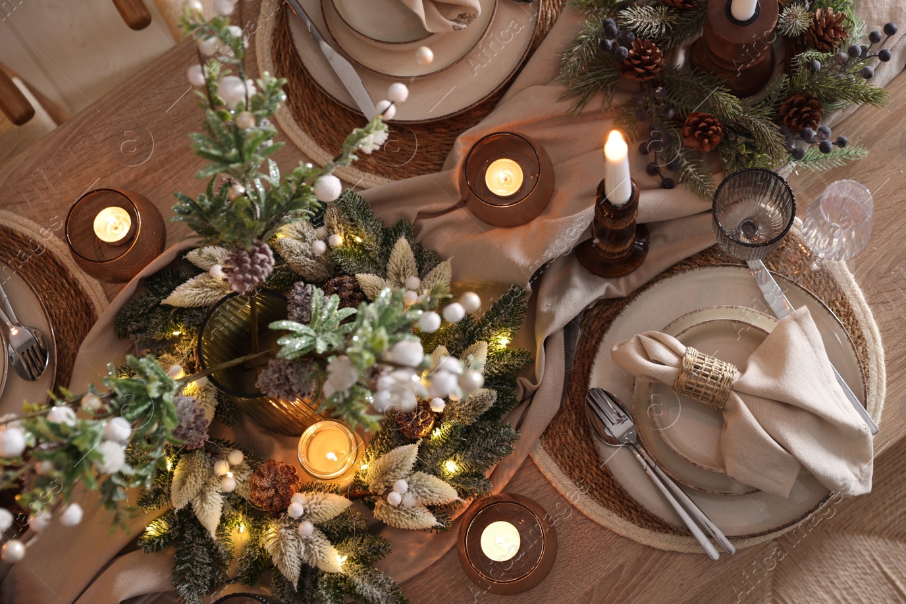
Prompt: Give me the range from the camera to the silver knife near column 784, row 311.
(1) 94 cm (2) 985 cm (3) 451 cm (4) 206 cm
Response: 1

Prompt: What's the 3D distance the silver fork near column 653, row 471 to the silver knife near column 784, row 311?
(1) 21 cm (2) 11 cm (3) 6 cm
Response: 1

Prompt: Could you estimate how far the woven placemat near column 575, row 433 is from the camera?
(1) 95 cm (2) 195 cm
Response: 1

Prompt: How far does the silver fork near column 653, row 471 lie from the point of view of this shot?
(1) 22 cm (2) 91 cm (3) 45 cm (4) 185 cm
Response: 2

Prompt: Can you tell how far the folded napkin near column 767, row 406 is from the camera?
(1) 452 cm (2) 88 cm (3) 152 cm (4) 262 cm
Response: 2

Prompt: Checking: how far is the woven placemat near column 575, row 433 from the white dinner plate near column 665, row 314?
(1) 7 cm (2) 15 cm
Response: 2

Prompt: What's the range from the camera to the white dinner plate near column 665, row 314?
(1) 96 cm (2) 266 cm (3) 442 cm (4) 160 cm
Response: 1

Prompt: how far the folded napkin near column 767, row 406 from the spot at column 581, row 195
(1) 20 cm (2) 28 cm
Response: 2

